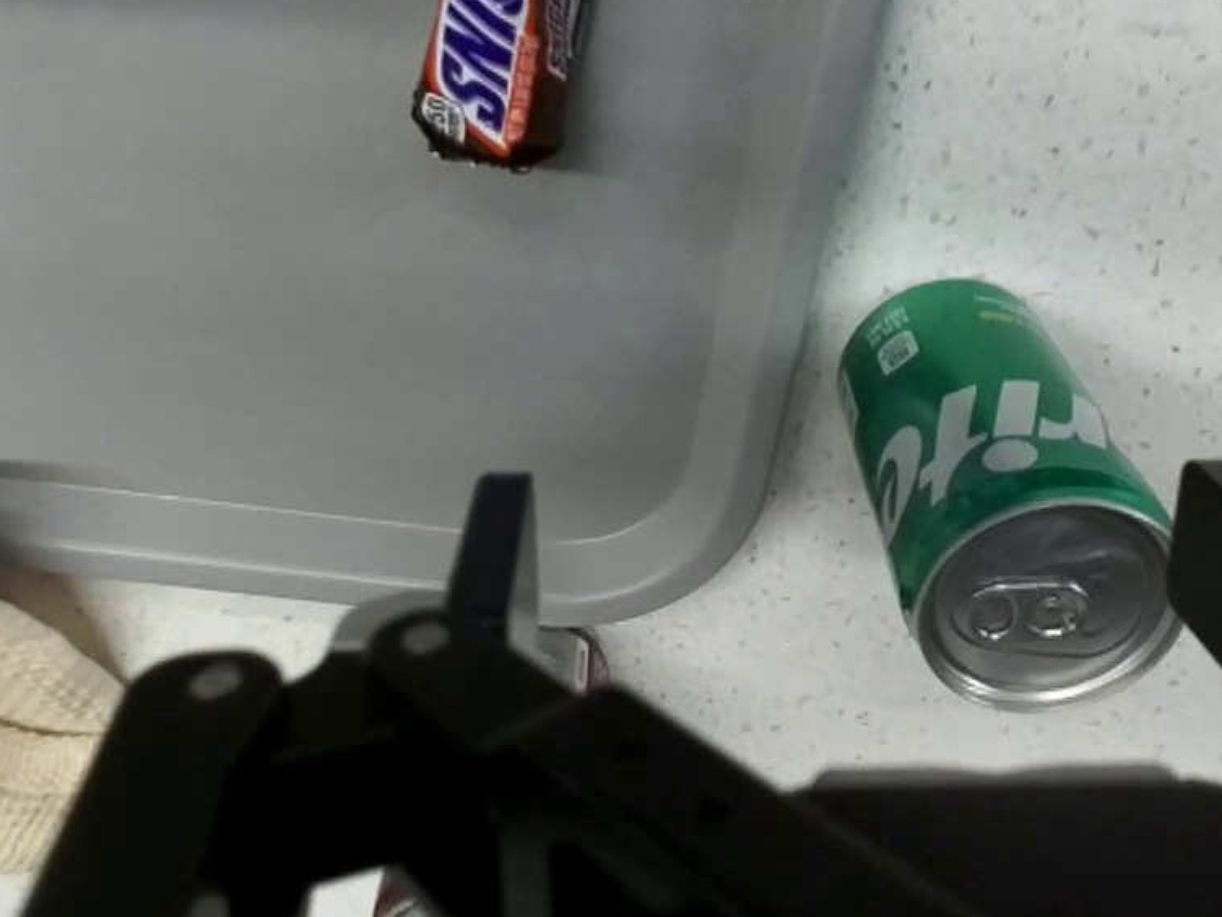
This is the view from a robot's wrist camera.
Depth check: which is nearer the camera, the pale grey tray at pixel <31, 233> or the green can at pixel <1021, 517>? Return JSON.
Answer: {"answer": "green can"}
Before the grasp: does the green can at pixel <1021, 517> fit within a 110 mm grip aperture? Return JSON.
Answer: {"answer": true}
